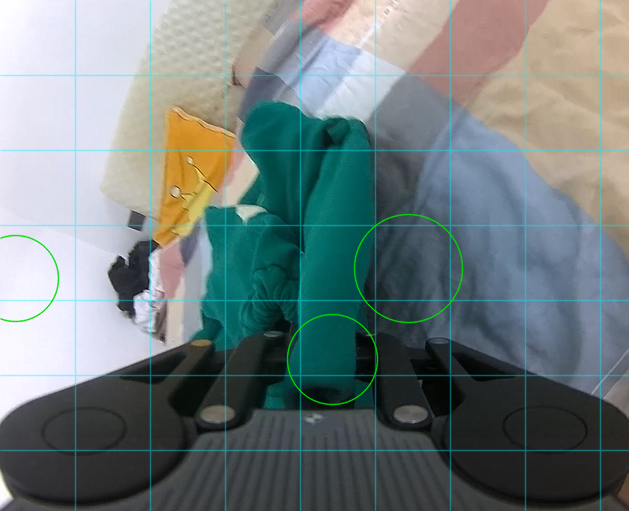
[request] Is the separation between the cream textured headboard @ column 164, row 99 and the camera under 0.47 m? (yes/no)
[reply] no
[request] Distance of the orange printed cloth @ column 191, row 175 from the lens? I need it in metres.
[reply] 1.145 m
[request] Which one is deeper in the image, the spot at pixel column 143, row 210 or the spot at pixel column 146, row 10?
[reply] the spot at pixel column 143, row 210
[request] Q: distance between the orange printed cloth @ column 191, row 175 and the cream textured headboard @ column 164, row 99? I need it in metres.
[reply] 0.334 m
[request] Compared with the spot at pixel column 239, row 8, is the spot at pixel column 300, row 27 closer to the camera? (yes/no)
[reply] yes
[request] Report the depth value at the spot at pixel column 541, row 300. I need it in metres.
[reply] 0.162 m
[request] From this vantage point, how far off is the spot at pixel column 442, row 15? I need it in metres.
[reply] 0.350 m
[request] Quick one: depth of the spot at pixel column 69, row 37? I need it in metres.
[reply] 0.847 m
